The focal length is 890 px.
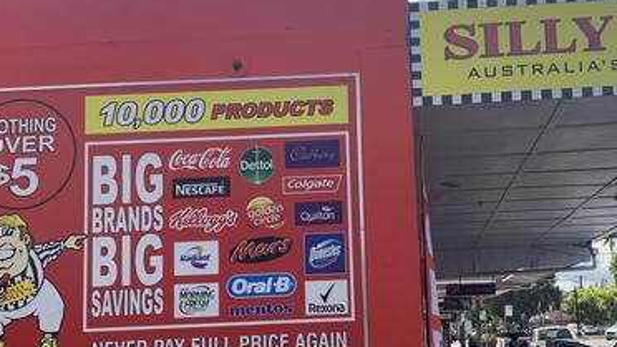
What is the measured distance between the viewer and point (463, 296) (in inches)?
1085

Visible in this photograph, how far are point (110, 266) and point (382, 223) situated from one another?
1.80 m

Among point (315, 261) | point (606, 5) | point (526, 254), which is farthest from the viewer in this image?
point (526, 254)

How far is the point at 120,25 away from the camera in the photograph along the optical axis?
6.30m

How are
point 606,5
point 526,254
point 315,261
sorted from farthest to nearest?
point 526,254 > point 606,5 > point 315,261

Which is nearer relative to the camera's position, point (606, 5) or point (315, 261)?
point (315, 261)

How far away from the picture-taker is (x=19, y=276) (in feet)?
19.7

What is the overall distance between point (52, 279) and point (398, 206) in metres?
2.32

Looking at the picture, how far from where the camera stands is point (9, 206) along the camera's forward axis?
6115mm

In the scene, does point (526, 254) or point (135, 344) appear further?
point (526, 254)

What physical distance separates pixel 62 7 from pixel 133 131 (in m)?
1.06

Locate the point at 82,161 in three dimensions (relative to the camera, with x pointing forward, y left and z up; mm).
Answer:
(6096, 1508, 77)

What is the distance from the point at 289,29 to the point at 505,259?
1720 cm

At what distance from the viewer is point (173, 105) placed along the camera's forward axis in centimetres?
611

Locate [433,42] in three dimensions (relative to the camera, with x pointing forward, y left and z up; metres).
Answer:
(7.15, -1.01, 1.06)

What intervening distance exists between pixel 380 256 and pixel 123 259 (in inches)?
66.4

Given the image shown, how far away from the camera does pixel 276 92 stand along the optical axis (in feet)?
19.8

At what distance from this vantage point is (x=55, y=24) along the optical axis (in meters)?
6.34

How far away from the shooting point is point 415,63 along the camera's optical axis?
7.17 metres

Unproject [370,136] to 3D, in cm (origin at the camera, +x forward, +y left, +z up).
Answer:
(592, -41, 24)

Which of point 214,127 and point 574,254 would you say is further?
point 574,254

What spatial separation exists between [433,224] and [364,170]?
10.2 metres

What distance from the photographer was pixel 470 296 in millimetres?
27494
